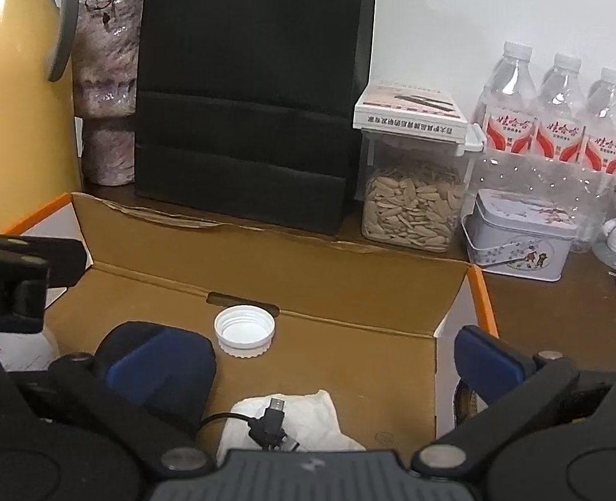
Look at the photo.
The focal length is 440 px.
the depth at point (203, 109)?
Around 44.8 centimetres

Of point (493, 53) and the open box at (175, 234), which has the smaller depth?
The open box at (175, 234)

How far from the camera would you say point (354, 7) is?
Around 35.6 centimetres

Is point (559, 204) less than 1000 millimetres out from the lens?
Yes

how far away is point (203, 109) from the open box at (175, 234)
Around 18.3 centimetres

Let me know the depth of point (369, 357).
Around 30.1 centimetres

